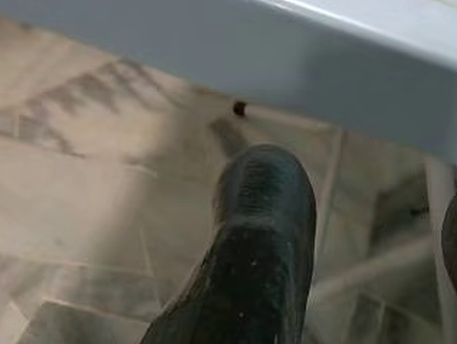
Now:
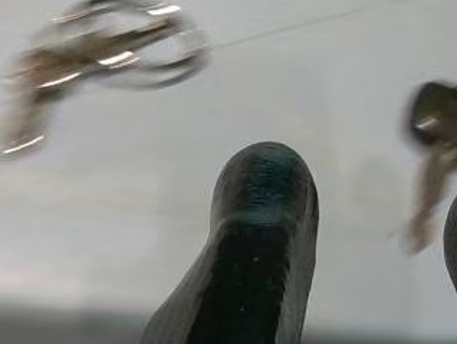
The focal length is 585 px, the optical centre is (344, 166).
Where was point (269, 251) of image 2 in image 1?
on the gripper
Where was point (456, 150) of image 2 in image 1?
out of view
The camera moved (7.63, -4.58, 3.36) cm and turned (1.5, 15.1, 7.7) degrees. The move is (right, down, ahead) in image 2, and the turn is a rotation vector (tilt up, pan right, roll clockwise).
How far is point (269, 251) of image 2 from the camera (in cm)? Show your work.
Same point in image 1: it moves with the camera, so can't triangulate
Estimated depth ≈ 6.9 cm
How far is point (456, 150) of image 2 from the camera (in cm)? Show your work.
Same point in image 1: out of view, so can't triangulate
Estimated depth ≈ 24.9 cm
